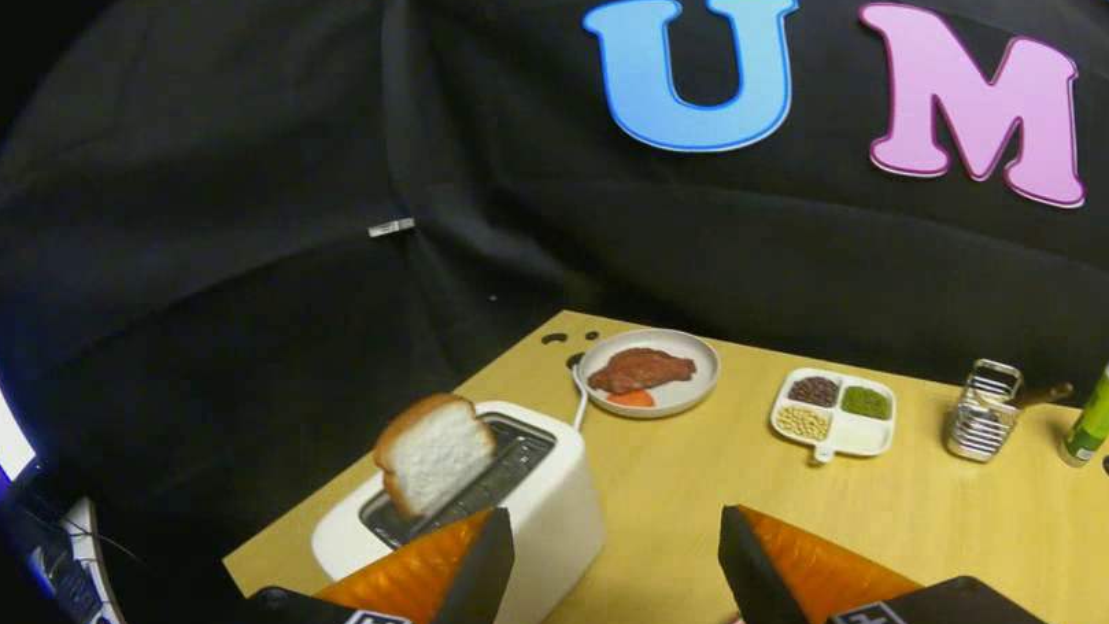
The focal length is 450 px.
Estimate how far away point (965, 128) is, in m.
0.401
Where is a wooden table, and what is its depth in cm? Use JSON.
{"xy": [965, 517], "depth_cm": 34.0}
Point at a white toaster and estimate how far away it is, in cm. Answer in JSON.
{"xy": [539, 505], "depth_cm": 25.7}
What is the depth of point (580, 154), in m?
0.694
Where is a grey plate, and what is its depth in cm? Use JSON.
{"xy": [690, 394], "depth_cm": 59.4}
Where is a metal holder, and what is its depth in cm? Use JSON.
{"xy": [983, 414], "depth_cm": 40.7}
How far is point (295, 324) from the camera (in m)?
0.660
